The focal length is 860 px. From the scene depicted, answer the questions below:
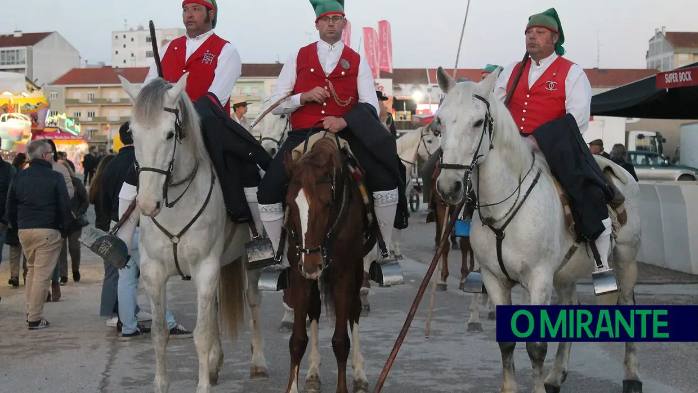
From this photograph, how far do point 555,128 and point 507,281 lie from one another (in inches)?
50.3

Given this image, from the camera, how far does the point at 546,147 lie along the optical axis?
6746 millimetres

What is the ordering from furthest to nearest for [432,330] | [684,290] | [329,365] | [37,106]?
[37,106] → [684,290] → [432,330] → [329,365]

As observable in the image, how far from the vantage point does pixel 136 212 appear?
7238 mm

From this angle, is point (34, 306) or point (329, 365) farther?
point (34, 306)

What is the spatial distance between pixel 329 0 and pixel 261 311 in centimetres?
536

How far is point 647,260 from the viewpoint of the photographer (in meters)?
15.7

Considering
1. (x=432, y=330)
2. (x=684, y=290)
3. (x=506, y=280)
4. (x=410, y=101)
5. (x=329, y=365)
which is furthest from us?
(x=410, y=101)

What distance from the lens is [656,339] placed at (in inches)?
218

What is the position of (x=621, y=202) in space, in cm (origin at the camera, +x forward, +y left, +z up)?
(714, -227, -5)

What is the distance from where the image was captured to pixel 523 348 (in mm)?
9062

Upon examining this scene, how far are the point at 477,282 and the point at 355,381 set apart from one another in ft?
4.35

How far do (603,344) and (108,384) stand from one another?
5.13m

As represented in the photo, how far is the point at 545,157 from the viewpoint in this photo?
684 centimetres

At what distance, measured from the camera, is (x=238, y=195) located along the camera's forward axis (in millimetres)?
7121

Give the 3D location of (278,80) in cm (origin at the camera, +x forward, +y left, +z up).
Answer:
(753, 62, 102)

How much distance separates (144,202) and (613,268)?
4102mm

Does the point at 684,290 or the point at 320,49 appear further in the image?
the point at 684,290

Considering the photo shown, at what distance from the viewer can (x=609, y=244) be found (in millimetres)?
7113

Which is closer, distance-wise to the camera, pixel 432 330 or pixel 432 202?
pixel 432 330

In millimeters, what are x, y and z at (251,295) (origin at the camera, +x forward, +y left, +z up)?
(8117, 924, -940)

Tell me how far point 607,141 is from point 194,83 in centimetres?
4178

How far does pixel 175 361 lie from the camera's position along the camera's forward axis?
8.55 meters
